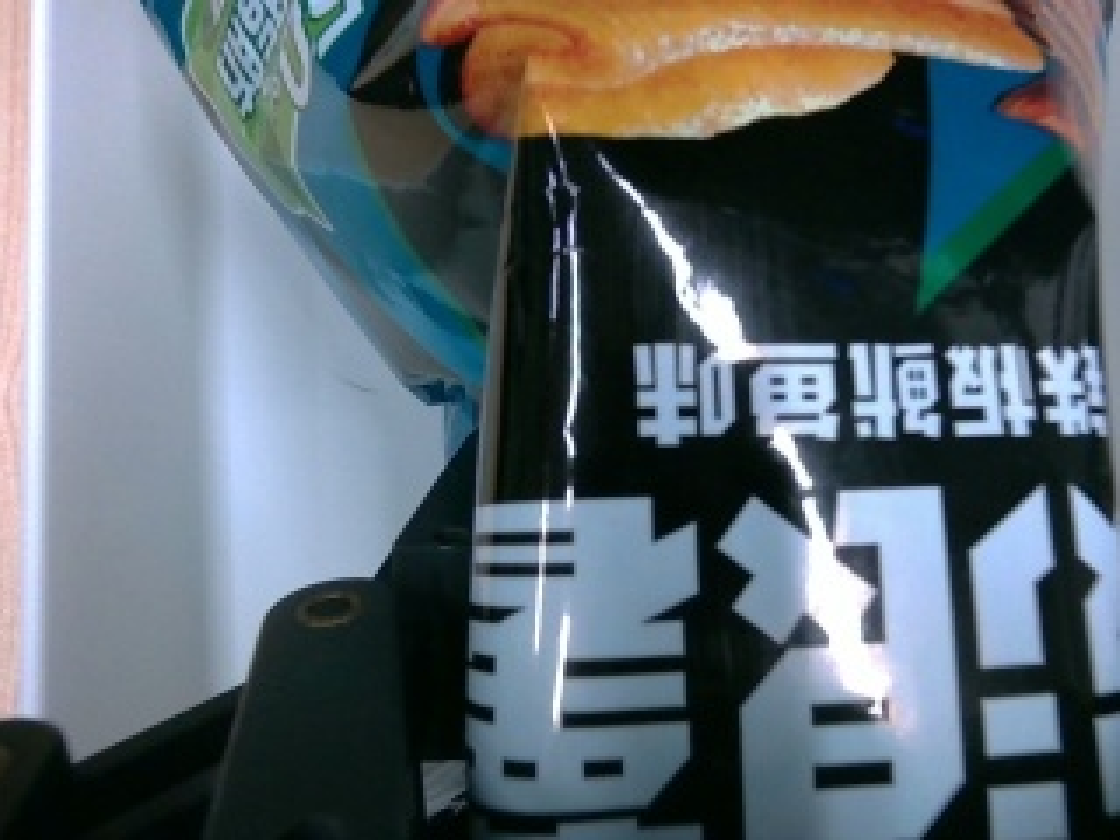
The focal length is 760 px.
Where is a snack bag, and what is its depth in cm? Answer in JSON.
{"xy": [803, 579], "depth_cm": 6.2}
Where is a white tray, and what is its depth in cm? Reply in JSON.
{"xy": [236, 449], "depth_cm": 14.5}
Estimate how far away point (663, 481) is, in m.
0.062
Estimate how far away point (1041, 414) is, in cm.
6.5
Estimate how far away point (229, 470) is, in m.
0.144
